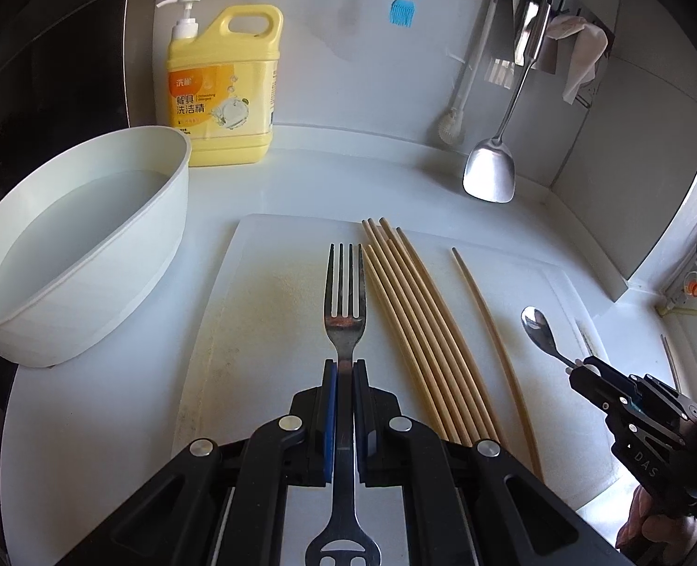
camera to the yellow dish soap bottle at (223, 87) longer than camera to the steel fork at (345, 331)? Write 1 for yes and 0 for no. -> 1
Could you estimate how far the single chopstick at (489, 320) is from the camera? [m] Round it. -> That's 0.21m.
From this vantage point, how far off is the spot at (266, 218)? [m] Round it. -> It's about 0.25m away.
